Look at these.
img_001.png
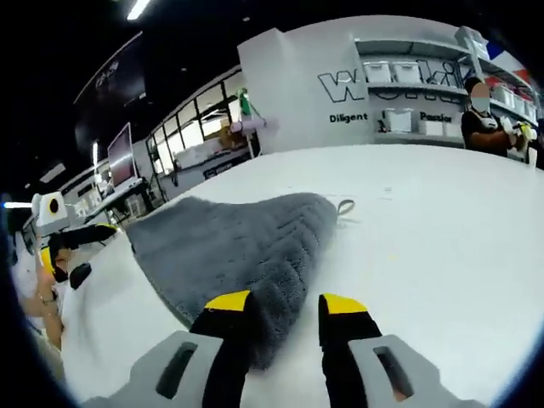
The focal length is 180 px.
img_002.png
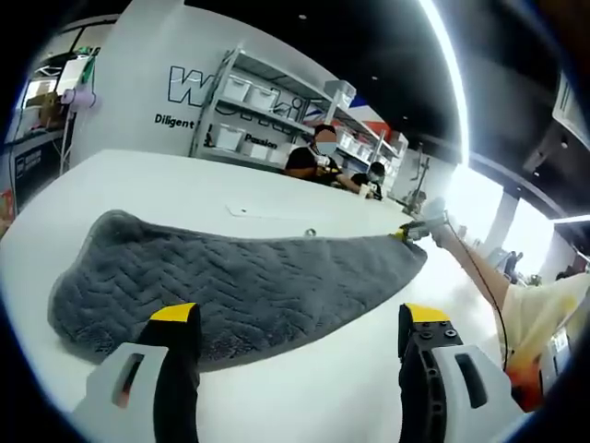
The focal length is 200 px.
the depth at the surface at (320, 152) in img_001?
0.75 m
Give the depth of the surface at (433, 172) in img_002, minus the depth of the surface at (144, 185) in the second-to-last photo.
4.55 m
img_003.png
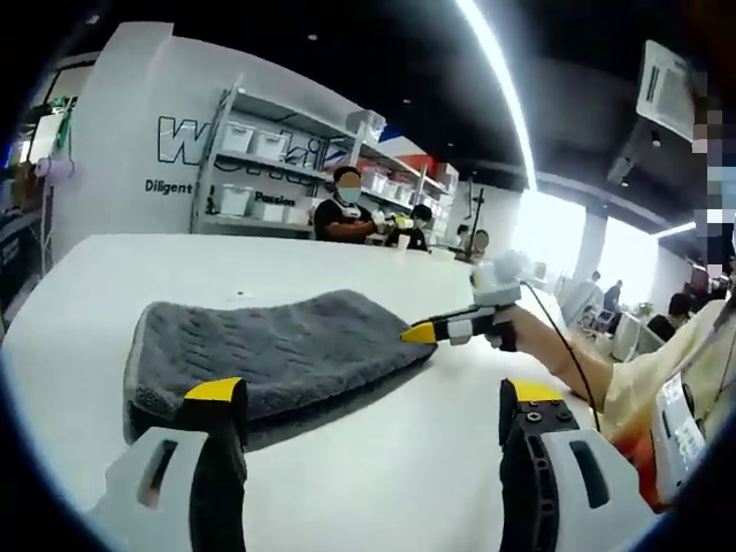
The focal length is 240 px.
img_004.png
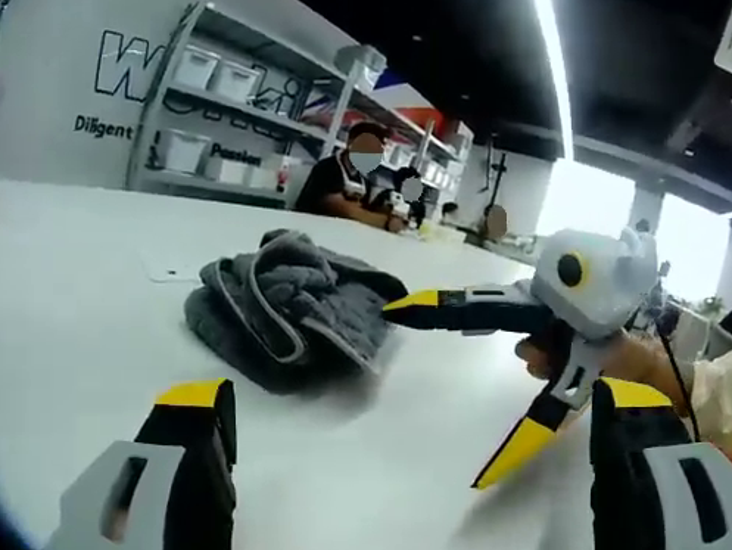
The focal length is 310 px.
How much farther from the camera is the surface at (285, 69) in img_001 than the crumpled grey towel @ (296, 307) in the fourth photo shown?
1.76 m
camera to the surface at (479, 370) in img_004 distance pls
0.33 m
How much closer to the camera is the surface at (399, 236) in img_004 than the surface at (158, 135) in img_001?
3.34 m
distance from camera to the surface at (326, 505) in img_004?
0.13 m
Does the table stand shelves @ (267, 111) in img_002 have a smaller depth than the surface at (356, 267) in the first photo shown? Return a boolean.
false
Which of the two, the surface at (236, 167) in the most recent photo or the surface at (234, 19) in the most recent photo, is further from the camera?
the surface at (236, 167) in the most recent photo
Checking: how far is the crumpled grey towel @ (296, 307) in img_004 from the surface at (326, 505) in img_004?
0.13 m
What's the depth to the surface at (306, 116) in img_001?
2.27 m
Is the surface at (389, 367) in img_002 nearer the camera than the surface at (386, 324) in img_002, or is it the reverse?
the surface at (389, 367) in img_002
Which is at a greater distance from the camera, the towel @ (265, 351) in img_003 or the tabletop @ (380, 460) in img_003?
the towel
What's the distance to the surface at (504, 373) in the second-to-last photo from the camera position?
0.32 m
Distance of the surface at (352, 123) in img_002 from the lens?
3.15 m
